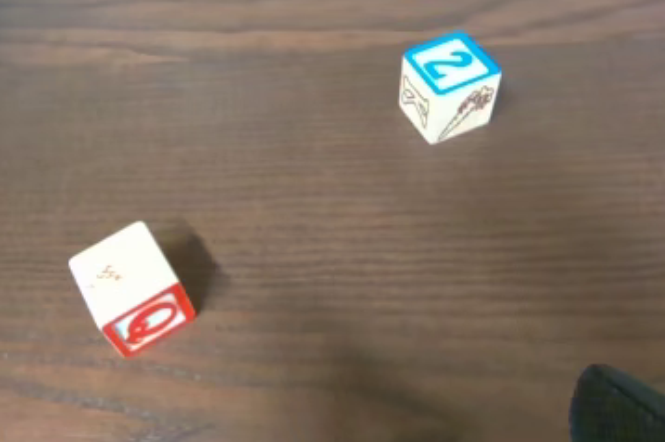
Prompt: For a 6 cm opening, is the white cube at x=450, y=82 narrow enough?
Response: yep

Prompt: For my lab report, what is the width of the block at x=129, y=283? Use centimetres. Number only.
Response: 3.0

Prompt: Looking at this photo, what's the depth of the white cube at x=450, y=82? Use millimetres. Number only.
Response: 237

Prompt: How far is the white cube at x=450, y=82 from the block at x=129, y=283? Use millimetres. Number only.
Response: 144

